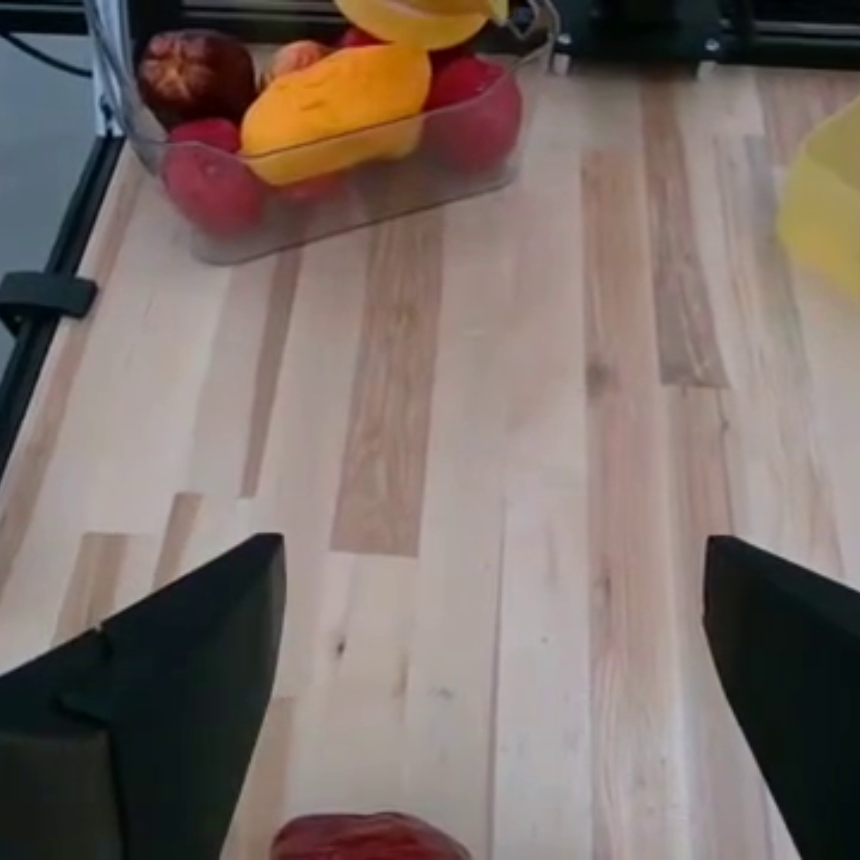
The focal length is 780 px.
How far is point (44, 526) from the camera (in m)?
0.411
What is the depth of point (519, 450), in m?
0.431
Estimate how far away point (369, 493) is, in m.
0.419
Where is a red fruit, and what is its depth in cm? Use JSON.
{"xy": [476, 130], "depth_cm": 46.6}
